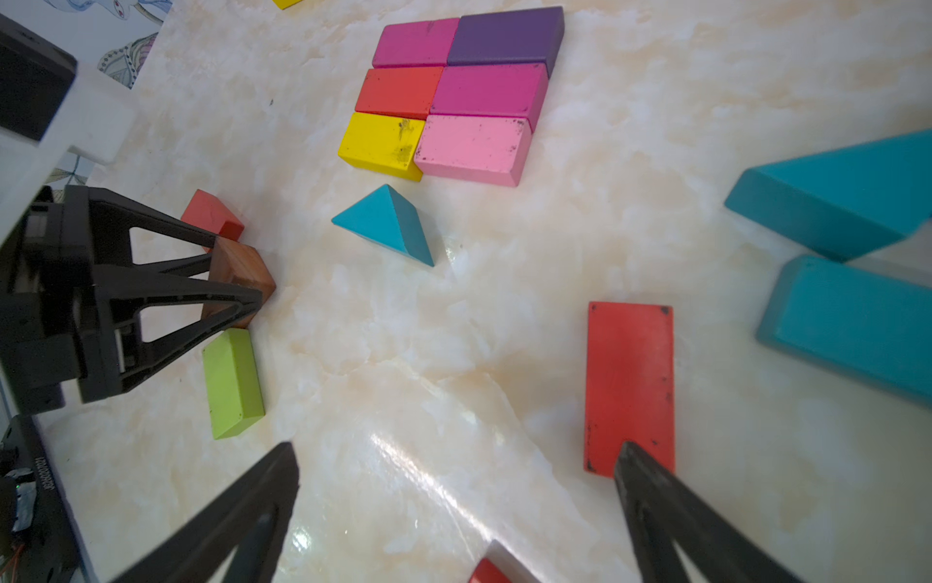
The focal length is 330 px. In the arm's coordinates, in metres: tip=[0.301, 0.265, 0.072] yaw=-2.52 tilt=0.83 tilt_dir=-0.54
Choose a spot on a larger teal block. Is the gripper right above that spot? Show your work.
Larger teal block: pixel (833, 202)
Spot straight below the gripper: (510, 435)
Gap right in the image ≈ 0.111 m
Gap up in the image ≈ 0.071 m
Image right, in the arm's axes = (cos(yaw), sin(yaw)) = (cos(-2.52), sin(-2.52)) = (-0.813, -0.582)
Image up, in the arm's axes = (-sin(yaw), cos(yaw)) = (0.582, -0.813)
Move = gap right × image right + gap up × image up = 0.111 × (-0.813, -0.582) + 0.071 × (0.582, -0.813) = (-0.049, -0.122) m
Goal = tip + move = (0.301, 0.265) + (-0.049, -0.122) = (0.252, 0.143) m
Distance to move = √((-0.049)² + (-0.122)²) = 0.131 m
Lined up (within 0.02 m)? 0.131 ≥ 0.02, so no
